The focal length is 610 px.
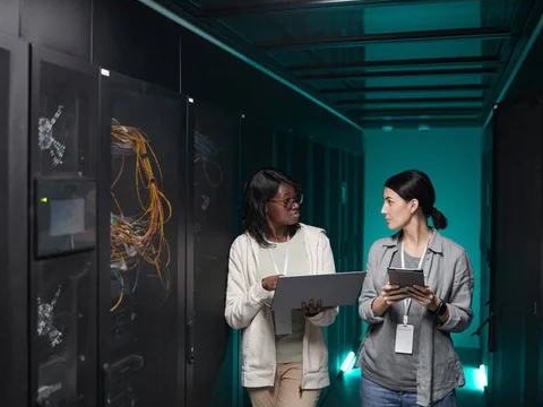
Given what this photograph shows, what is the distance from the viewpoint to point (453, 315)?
101 inches

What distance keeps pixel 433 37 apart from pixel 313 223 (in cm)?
211

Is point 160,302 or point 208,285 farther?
point 208,285

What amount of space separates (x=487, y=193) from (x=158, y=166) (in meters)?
5.09

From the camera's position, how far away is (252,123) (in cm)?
368

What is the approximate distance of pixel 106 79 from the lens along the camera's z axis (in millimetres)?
2116

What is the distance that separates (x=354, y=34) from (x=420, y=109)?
367 cm

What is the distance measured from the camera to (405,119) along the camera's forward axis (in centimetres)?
792

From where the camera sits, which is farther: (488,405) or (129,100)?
(488,405)

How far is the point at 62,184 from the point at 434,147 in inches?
297

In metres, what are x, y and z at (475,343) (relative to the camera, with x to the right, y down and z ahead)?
(2.82, 1.93, 8.49)

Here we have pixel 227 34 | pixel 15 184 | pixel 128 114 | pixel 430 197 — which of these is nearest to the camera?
pixel 15 184

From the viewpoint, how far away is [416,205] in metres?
2.72

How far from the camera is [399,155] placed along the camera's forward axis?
28.9 feet

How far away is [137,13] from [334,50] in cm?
175

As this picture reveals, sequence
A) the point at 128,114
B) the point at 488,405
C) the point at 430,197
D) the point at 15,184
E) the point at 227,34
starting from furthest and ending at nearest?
1. the point at 488,405
2. the point at 227,34
3. the point at 430,197
4. the point at 128,114
5. the point at 15,184

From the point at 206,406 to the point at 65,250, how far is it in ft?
4.95

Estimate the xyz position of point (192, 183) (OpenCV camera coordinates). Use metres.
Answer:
(-0.37, -0.09, 2.85)

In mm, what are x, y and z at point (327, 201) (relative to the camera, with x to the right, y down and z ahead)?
(533, -17, 5787)

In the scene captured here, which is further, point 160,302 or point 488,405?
point 488,405

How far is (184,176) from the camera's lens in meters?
2.76

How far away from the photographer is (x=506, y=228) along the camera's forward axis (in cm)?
355

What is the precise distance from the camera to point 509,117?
335 centimetres
